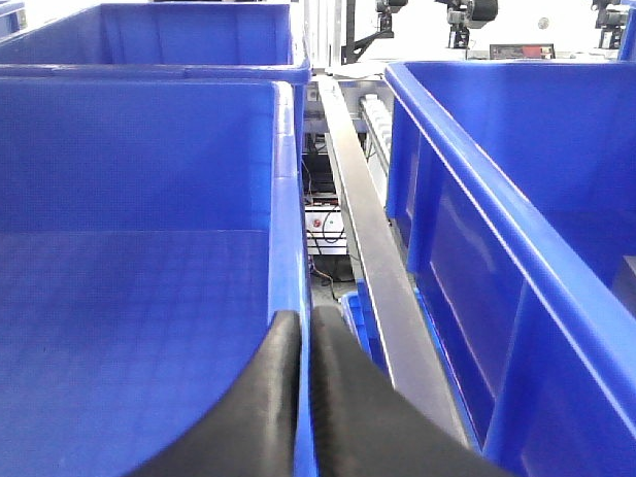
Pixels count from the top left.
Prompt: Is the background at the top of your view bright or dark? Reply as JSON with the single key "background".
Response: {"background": "bright"}

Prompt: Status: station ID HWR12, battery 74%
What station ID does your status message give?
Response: The station ID is HWR12.

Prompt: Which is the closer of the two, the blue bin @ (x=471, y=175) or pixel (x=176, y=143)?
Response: blue bin @ (x=471, y=175)

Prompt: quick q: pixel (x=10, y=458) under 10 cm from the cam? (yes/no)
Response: no

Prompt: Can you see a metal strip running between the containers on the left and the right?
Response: Yes, you can

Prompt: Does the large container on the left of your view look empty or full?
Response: It looks empty

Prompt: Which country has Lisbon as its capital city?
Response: Portugal

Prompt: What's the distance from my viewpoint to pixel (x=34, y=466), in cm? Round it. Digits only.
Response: 30

